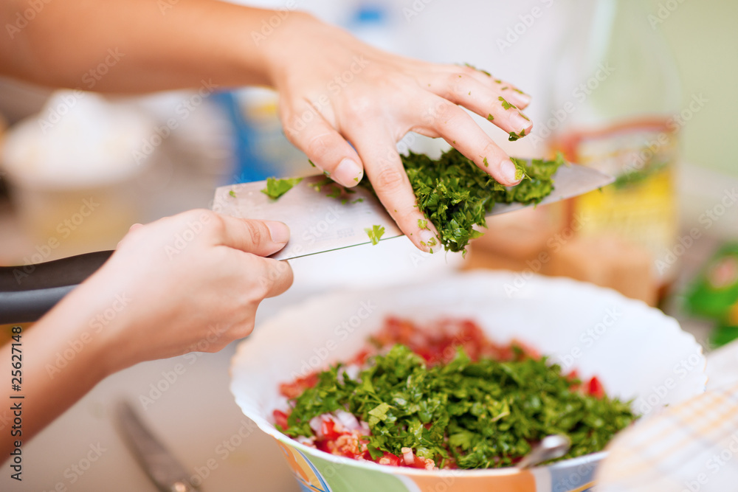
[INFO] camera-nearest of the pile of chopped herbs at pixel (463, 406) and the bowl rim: the bowl rim
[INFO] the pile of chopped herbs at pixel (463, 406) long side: 7 inches
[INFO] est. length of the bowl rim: 8 inches
